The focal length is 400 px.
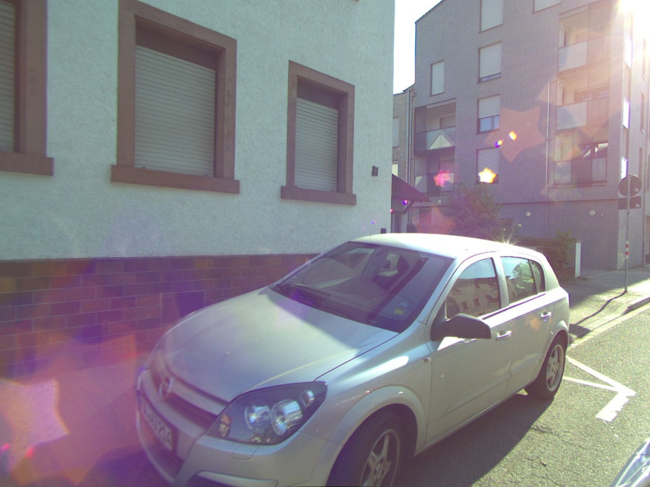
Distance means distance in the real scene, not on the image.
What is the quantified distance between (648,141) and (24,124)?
28.6 meters

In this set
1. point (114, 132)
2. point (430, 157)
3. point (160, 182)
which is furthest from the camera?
point (430, 157)

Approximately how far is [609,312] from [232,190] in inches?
315

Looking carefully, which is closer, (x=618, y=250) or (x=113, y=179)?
(x=113, y=179)

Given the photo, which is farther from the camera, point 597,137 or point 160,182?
point 597,137

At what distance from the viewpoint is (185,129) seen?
15.8 feet

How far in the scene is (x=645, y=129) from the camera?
21.7m

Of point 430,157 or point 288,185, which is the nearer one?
point 288,185

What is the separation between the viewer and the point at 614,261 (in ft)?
61.3

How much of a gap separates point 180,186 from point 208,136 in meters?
0.75

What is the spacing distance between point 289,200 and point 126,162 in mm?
2140

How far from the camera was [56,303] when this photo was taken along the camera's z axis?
3.80 m

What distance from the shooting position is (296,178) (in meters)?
5.90

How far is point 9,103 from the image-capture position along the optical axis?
12.1 ft

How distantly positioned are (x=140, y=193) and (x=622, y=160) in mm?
21219

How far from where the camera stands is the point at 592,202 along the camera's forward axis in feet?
63.4

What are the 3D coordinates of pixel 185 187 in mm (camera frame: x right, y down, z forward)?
(-1614, -621, 4689)

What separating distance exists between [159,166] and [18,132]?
1.28m

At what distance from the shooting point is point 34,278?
368cm

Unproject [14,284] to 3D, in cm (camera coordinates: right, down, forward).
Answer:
(-269, 34, 358)

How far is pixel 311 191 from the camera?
583cm

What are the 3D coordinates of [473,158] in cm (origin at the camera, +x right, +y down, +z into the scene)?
(880, -486, 2365)

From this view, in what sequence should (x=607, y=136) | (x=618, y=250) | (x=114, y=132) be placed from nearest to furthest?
(x=114, y=132), (x=618, y=250), (x=607, y=136)
